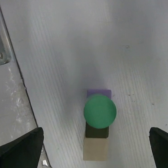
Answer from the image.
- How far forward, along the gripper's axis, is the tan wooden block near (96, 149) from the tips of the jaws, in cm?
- Approx. 1.8 centimetres
